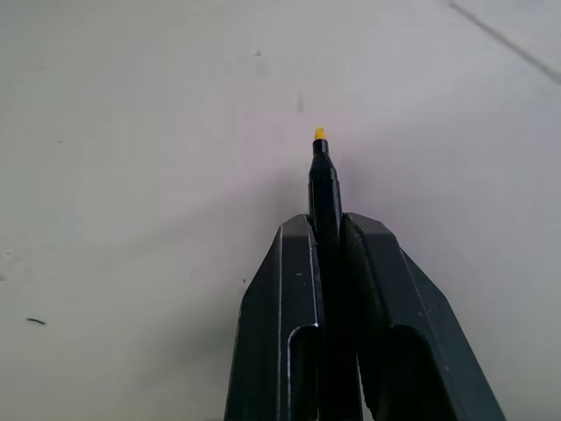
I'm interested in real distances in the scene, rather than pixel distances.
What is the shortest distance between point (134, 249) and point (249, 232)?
0.04 m

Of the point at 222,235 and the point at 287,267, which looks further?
the point at 222,235

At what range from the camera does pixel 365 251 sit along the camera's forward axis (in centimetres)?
7.0

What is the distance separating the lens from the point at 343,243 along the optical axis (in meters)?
0.09

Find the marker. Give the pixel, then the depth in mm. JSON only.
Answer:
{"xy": [324, 188], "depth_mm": 93}

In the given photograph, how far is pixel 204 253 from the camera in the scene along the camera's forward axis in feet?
0.36

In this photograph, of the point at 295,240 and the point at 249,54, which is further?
the point at 249,54

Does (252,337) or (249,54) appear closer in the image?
(252,337)

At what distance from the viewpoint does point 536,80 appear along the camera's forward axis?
148 millimetres

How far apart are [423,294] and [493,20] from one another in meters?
0.17

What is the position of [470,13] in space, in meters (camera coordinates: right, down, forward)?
(0.098, -0.099, 0.172)

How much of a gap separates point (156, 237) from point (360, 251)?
72 millimetres

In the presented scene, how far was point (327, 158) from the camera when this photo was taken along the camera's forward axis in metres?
0.10

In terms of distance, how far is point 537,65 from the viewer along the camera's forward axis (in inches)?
6.01

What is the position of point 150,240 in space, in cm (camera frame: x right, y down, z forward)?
(-4.1, 1.0, 11.4)

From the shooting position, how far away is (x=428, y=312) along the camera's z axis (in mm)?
60

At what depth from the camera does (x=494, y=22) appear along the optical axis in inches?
6.62
